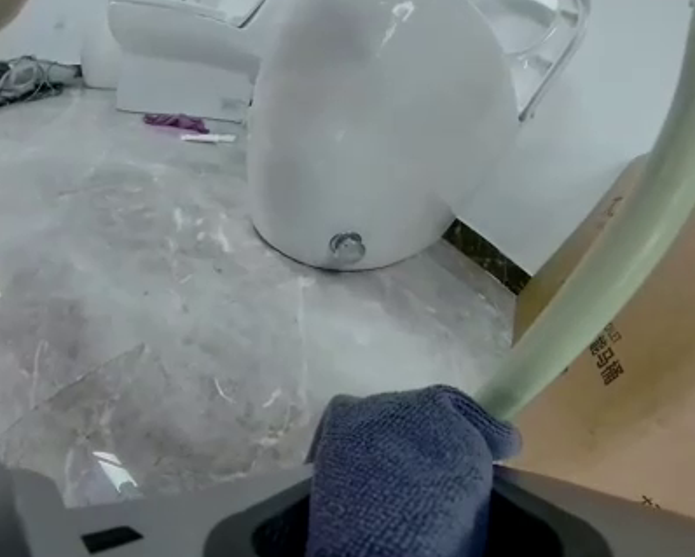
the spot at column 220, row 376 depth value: 24.7 centimetres.
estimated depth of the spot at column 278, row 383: 26.3 centimetres.
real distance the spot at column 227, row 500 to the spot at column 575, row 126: 109.7 centimetres.
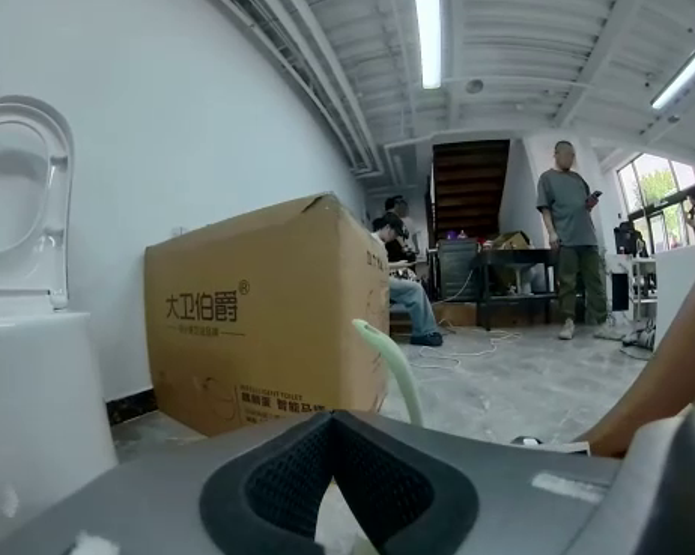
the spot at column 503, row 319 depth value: 234.2 centimetres.
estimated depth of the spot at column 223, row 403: 50.9 centimetres.
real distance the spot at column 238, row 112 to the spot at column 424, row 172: 345.9 centimetres.
